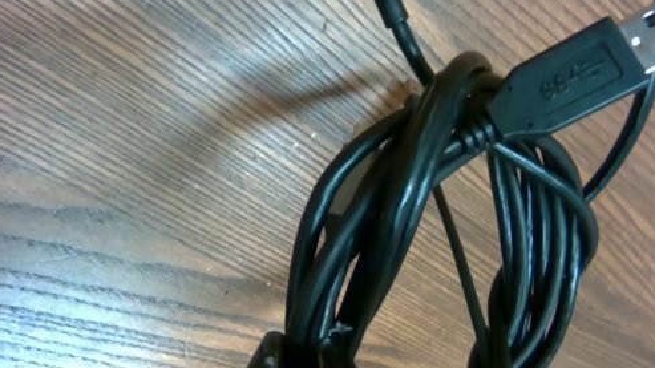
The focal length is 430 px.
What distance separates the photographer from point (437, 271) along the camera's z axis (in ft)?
0.855

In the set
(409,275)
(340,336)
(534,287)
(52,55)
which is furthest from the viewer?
(409,275)

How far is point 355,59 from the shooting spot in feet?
0.709

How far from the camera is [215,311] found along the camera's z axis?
216 mm

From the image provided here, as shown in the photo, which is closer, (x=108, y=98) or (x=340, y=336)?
(x=340, y=336)

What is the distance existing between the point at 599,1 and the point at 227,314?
27.7 centimetres

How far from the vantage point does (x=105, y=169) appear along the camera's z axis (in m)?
0.186

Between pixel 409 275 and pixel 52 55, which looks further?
pixel 409 275

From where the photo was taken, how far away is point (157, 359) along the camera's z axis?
0.211 m

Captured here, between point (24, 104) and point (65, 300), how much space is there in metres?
0.088

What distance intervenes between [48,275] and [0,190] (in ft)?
0.137

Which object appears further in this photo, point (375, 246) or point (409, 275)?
point (409, 275)

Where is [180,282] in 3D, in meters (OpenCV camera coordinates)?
(-0.072, 0.048, 0.207)

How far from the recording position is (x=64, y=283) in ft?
0.618

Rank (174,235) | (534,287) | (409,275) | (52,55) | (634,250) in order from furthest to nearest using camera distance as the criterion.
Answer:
(634,250), (409,275), (174,235), (52,55), (534,287)

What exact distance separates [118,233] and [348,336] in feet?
0.466

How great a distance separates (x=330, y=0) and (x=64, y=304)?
0.187 m

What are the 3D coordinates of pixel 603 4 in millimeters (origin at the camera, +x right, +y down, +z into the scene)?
(163, -106, 263)

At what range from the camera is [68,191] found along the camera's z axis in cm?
18.2

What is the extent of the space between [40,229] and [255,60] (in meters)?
0.120

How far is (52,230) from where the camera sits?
18.3 cm

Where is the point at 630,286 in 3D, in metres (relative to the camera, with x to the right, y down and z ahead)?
(0.228, 0.077, 0.327)

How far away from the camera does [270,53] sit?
20.1 cm
